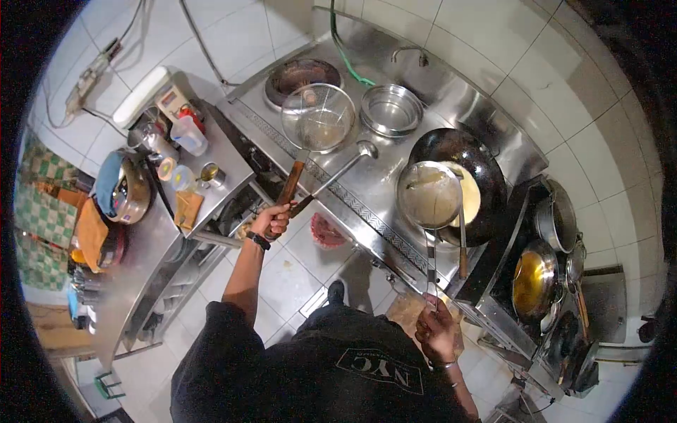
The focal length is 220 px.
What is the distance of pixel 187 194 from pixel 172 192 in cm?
6.9

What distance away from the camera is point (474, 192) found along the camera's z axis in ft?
2.57

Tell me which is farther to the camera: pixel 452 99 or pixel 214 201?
pixel 452 99

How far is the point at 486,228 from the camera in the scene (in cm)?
82.0

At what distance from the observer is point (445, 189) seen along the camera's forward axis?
0.52m

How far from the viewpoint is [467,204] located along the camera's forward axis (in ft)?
2.58

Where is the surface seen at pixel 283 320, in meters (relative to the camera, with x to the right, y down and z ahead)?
(-0.439, 0.762, 1.353)

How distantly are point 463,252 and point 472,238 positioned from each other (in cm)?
24.2

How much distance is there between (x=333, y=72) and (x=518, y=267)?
1.21m

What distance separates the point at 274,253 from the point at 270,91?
1.06 metres

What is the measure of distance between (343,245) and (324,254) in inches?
5.99

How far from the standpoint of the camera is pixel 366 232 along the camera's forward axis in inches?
31.75

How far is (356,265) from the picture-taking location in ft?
4.65

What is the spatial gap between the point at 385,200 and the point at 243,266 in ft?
1.98

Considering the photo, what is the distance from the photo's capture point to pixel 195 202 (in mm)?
701

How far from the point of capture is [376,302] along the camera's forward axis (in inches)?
55.28

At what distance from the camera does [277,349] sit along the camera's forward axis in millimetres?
364

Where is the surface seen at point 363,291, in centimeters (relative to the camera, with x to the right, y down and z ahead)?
(12.4, 54.6, 143.1)

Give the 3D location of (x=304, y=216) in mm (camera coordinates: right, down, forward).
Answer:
(-281, 23, 1439)

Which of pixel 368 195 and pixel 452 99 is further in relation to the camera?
pixel 452 99
